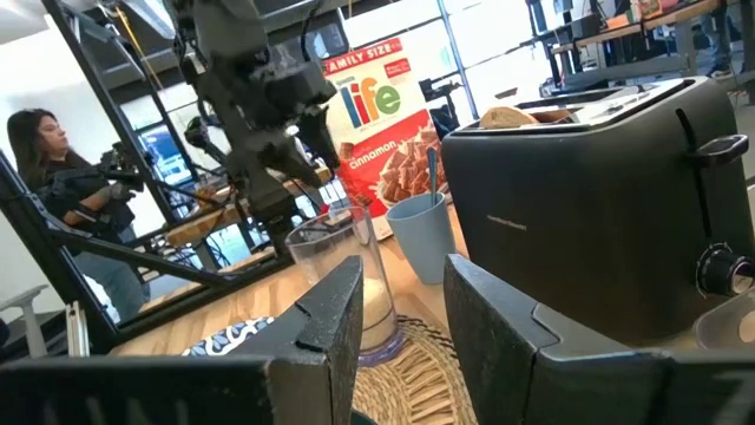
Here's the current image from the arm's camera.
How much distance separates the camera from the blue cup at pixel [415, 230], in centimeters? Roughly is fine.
approximately 46 cm

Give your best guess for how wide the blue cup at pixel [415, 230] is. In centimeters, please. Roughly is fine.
approximately 6 cm

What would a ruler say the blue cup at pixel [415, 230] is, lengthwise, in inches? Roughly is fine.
approximately 5 in

